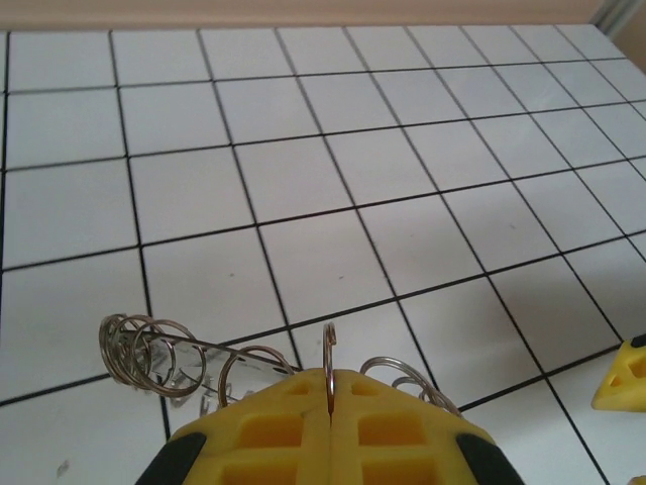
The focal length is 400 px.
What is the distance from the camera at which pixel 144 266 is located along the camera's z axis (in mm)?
323

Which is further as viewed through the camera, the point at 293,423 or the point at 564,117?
the point at 564,117

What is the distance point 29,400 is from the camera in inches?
10.24

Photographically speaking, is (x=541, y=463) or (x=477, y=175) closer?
(x=541, y=463)

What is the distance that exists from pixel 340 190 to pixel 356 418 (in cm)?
34.4

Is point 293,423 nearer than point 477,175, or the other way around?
point 293,423

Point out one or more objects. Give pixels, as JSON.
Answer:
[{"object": "keyring", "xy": [150, 354]}]

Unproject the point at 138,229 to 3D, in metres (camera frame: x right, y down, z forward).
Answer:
(-0.155, -0.013, 0.339)

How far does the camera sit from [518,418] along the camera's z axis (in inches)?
12.40

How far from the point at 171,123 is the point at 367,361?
30.1cm

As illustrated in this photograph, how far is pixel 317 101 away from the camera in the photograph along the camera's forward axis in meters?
0.465

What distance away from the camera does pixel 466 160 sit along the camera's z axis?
46.1 centimetres

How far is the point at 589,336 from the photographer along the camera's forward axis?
1.205 feet

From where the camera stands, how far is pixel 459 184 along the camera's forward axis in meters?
0.438

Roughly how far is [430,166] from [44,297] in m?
0.382

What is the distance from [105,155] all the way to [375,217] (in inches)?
10.36

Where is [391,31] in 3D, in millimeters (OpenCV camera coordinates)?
(101, -307, 573)

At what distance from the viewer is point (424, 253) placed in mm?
381
